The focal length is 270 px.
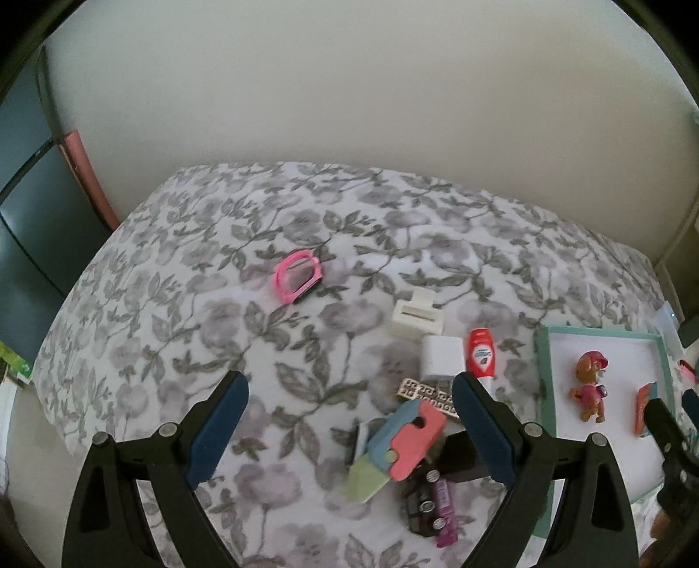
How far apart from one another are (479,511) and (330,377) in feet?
0.662

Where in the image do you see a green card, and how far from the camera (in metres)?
(365, 479), 0.167 metres

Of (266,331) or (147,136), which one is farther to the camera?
(147,136)

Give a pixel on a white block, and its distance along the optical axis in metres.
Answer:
[442, 356], 0.232 metres

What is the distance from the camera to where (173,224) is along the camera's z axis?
1.417ft

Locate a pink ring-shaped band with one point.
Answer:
(298, 278)

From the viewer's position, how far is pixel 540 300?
28.4 cm

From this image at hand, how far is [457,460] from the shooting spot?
0.163 meters

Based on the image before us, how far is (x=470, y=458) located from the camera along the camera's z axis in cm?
15.2

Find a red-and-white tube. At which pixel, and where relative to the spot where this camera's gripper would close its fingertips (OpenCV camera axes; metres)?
(481, 354), offset (0.131, 0.019, 0.108)

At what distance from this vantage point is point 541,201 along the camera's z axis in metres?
0.409

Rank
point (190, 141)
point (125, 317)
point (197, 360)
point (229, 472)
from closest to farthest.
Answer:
point (229, 472) → point (197, 360) → point (125, 317) → point (190, 141)

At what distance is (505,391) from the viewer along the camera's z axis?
23.1 centimetres

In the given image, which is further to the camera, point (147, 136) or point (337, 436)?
point (147, 136)

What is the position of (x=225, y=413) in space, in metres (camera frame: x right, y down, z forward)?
(-0.045, 0.041, 0.084)

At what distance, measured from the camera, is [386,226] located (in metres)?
0.373

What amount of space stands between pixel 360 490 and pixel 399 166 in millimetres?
517

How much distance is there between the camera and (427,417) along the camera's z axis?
198mm

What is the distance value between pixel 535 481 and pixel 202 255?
0.441m

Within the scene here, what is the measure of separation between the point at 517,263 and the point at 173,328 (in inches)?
18.28

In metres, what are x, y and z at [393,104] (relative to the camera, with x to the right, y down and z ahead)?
(0.081, -0.352, 0.383)

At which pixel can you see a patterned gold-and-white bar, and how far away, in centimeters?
[430, 393], 22.6 centimeters
